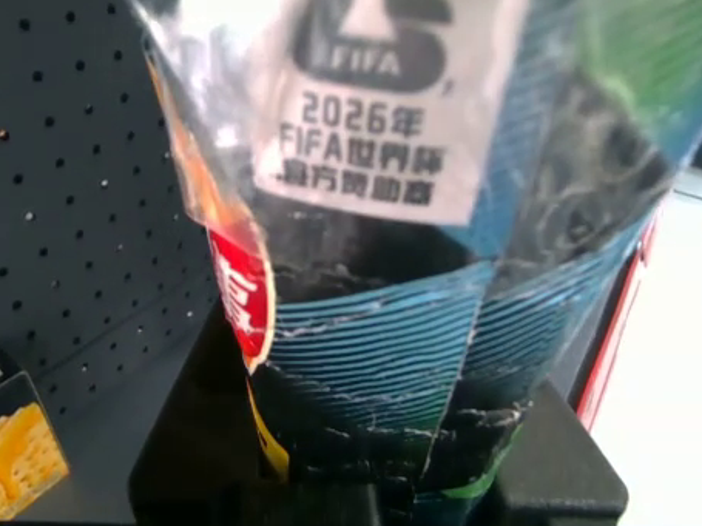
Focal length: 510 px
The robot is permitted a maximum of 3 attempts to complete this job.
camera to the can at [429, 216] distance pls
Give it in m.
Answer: It's 0.046 m away.
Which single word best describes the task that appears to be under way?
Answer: Grasping
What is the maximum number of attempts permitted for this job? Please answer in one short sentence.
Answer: The robot is permitted a maximum of 3 attempts.
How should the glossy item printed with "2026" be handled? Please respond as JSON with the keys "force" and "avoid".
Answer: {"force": "gentle", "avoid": "crushing or puncturing it"}
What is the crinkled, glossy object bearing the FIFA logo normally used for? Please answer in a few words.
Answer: Packaging snack food
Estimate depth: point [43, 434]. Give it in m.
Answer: I'd estimate 0.288 m.
